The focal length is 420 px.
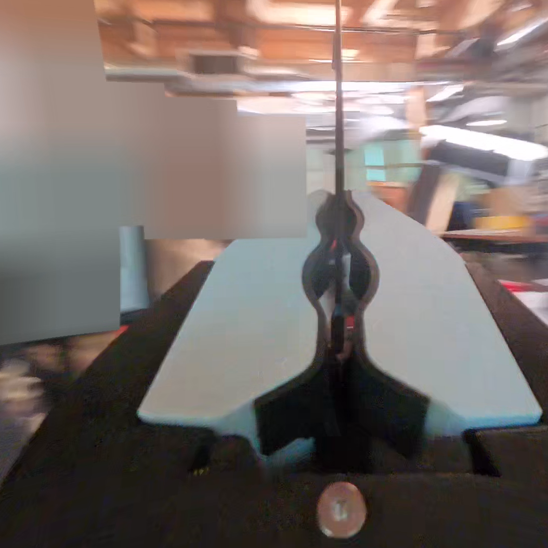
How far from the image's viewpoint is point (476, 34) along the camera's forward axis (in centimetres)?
427.7

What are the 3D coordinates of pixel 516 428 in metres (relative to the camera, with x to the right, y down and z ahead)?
(0.037, 0.023, 0.061)

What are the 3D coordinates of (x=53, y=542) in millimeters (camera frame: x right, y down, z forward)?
(-25, 31, 60)

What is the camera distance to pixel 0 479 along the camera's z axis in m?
0.311

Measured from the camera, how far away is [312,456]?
121 millimetres

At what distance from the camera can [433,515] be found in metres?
0.051

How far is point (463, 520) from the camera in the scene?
5.0 cm

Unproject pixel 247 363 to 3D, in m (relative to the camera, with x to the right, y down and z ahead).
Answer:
(-0.003, 0.015, 0.076)

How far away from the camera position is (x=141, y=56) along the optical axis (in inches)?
179.11

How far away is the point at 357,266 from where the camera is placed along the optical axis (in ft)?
0.332

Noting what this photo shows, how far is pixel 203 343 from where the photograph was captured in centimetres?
8.1

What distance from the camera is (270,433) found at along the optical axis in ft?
0.245
